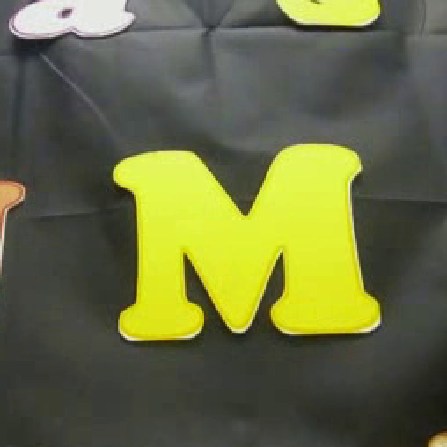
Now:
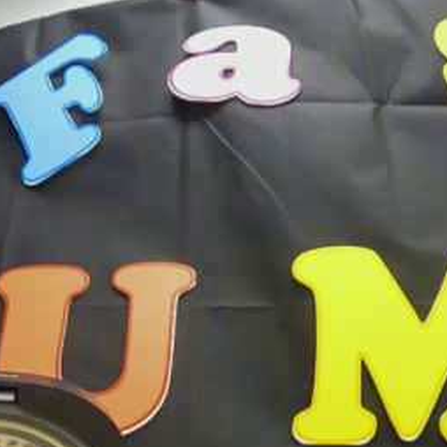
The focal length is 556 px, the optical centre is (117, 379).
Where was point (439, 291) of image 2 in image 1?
[261, 186]
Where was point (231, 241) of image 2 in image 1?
[60, 158]
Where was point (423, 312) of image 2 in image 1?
[245, 206]
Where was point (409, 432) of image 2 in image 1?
[238, 323]
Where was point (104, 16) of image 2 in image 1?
out of view
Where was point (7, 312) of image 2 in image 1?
out of view
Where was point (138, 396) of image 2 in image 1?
out of view
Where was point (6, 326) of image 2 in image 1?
out of view
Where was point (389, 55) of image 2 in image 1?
out of view
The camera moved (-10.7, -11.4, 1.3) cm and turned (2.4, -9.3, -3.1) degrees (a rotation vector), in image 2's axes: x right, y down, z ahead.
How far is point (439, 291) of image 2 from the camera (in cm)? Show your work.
Match in image 1: (261, 186)
Lens distortion: too large to triangulate
Estimated depth ~ 62.8 cm
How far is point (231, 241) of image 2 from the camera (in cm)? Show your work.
Match in image 1: (60, 158)
Lens distortion: too large to triangulate
Estimated depth ~ 76.4 cm
